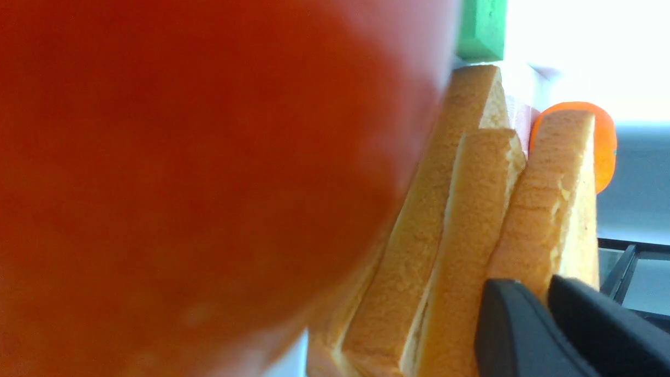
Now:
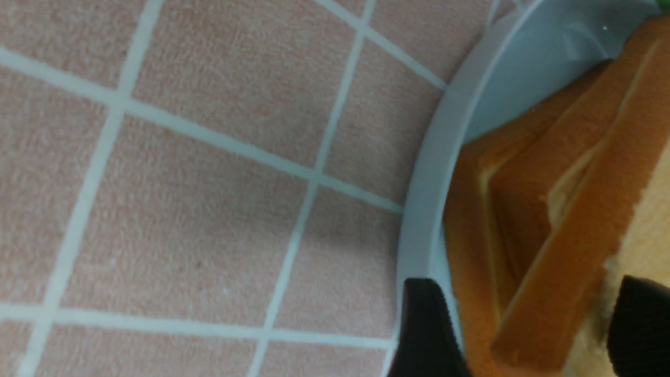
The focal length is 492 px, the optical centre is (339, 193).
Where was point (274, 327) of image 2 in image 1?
out of view
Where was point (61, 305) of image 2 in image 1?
out of view
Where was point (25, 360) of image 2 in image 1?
out of view
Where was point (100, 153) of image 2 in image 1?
out of view
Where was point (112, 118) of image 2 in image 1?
out of view
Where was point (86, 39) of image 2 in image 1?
out of view
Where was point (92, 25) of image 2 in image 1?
out of view
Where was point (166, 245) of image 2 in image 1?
out of view
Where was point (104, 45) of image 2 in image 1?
out of view
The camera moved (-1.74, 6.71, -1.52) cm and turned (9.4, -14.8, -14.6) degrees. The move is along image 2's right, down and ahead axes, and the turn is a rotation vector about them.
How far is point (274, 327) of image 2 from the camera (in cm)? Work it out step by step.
Match in image 1: out of view, so can't triangulate
Estimated depth ≈ 12.8 cm
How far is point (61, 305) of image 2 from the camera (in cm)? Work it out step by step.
Match in image 1: out of view, so can't triangulate
Estimated depth ≈ 9.4 cm
